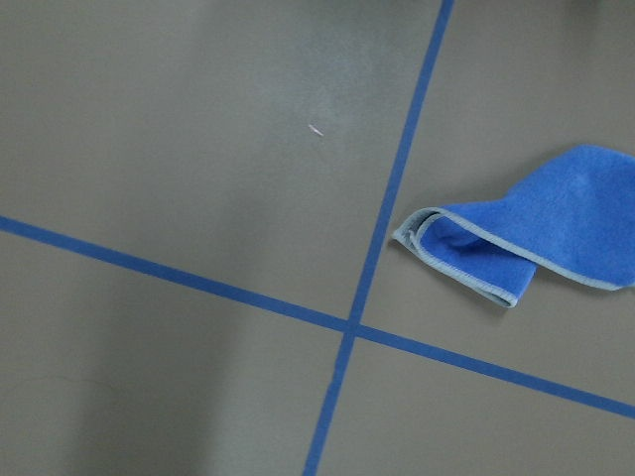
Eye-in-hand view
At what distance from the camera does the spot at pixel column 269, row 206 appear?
Approx. 36.9 centimeters.
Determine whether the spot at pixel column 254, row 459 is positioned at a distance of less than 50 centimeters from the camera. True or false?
True.
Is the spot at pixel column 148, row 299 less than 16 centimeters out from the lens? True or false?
False.
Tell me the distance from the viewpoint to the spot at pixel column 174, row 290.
Approx. 35.2 centimeters.
